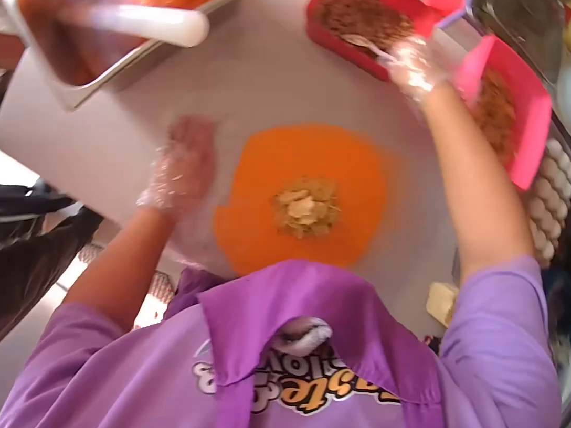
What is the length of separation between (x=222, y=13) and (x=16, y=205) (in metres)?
0.79

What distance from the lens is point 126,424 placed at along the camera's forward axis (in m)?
0.15

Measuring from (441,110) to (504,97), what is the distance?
0.954 feet

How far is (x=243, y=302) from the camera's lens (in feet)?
0.87

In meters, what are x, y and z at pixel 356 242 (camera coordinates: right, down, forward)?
(0.122, 0.048, 0.540)

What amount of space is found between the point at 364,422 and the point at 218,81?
0.47 m

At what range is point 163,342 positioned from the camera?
218 mm

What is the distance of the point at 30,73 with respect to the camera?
1.294 feet

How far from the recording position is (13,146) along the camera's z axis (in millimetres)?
421

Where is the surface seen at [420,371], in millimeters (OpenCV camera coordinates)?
(105, 115, 204)

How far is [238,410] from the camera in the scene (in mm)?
169

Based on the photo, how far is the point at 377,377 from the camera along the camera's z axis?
0.20 metres

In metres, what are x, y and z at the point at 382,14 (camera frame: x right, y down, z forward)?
(0.178, -0.335, 0.455)

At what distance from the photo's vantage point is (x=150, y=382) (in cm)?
18.2

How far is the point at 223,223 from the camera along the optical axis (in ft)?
1.62
